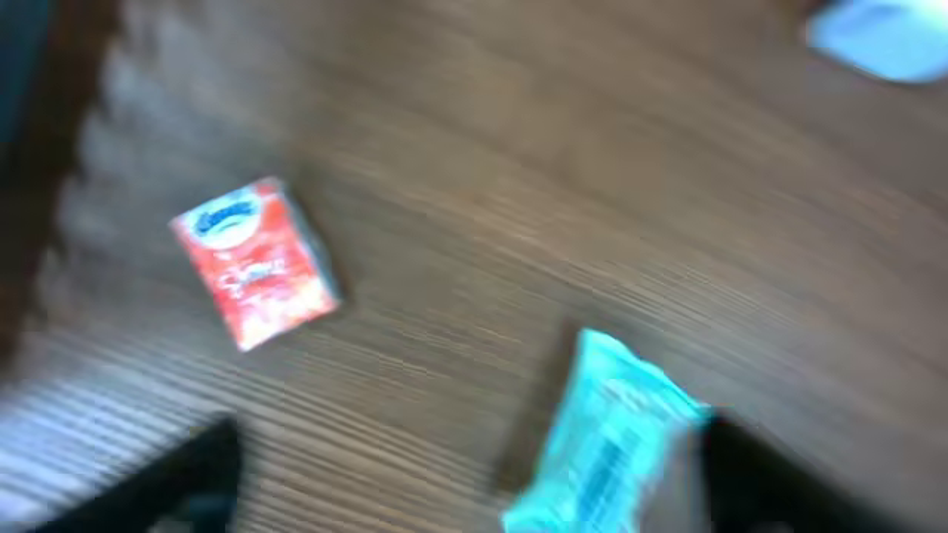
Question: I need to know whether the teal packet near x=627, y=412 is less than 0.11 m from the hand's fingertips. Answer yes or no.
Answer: No.

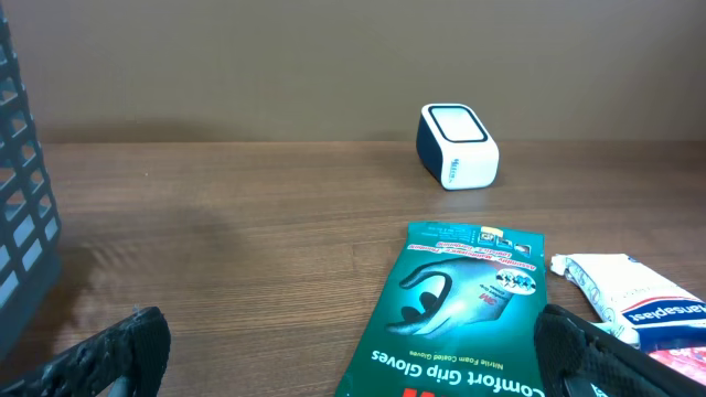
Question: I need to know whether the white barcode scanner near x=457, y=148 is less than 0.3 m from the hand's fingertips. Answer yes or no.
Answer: No.

